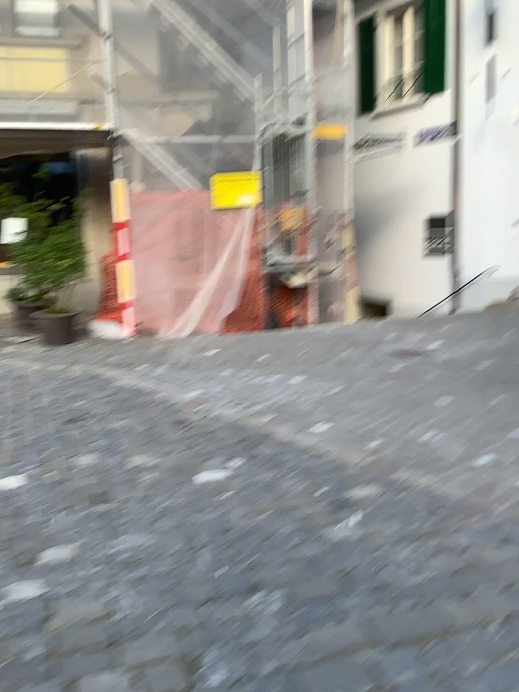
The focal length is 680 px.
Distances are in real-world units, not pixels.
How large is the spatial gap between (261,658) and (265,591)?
0.37 m

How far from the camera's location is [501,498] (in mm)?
3191

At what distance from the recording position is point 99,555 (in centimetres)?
263

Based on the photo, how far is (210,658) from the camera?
6.53ft

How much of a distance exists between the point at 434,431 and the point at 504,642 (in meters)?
2.21

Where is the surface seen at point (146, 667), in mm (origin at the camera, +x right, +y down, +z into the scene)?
(-321, 917, 1955)

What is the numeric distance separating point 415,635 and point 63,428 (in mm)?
2957

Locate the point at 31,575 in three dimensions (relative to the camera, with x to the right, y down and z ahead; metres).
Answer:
(-0.83, 0.84, 2.48)

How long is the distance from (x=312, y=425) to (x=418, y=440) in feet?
2.42

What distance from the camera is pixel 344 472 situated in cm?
356

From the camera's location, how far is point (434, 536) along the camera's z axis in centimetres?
280

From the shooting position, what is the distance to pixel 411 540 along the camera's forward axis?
109 inches

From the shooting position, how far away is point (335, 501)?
3.17 meters

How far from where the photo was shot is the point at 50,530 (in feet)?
9.41

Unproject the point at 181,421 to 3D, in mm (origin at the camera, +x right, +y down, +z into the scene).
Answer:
(-531, 519, 4640)

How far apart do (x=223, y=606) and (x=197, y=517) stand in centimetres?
76

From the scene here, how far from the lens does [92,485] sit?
3.40 meters
